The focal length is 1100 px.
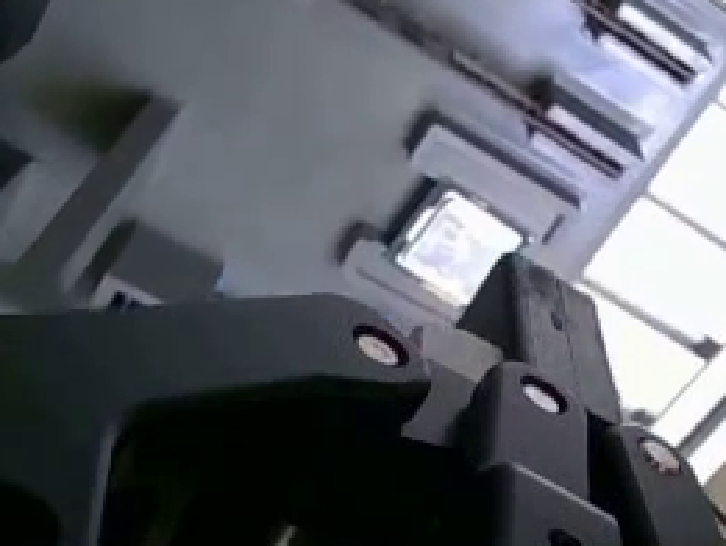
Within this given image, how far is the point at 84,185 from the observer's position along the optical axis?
0.304 metres

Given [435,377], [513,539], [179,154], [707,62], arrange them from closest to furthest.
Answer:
[513,539], [435,377], [707,62], [179,154]

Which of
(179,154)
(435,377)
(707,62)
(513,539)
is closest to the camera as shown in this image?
(513,539)

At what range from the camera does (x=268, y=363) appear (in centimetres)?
9.9

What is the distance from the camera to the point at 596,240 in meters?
0.373

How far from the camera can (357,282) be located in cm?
38.0

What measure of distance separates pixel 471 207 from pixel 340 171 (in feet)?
0.148

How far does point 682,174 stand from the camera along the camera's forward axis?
1.204 ft

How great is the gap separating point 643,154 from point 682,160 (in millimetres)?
18

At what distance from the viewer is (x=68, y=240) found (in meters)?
0.278

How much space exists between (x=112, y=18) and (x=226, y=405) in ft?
0.925

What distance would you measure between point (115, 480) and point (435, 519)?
0.109 ft

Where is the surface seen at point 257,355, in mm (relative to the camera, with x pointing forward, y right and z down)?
(100, -9, 7)

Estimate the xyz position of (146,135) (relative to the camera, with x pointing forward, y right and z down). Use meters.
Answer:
(0.342, -0.064, -0.041)

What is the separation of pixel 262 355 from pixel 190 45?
0.883ft

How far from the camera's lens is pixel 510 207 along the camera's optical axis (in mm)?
361

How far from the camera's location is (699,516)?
11.2 cm

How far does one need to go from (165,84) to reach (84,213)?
82 mm

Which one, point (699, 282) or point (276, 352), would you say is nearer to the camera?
point (276, 352)

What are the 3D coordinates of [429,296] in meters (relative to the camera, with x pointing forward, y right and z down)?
(0.379, 0.023, 0.008)

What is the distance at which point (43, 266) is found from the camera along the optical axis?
10.39 inches

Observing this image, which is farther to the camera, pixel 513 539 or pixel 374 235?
pixel 374 235
